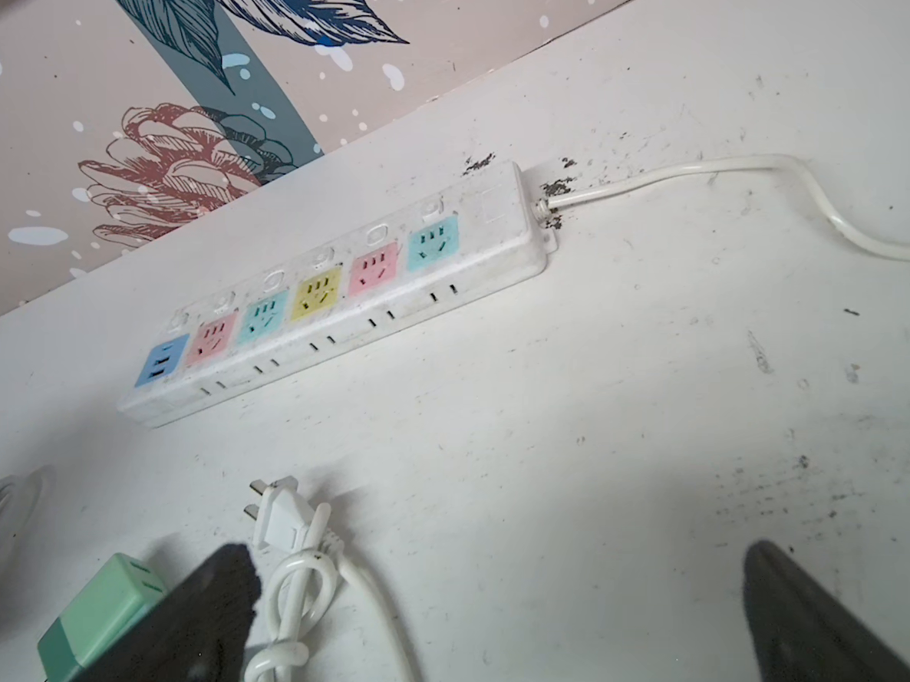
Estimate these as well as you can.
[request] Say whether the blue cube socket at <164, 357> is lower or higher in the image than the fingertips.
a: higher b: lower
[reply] a
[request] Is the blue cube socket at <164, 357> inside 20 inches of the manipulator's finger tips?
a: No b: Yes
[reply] b
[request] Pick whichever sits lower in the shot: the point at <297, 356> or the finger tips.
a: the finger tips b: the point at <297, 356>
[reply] a
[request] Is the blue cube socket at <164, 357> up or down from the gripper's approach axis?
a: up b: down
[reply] b
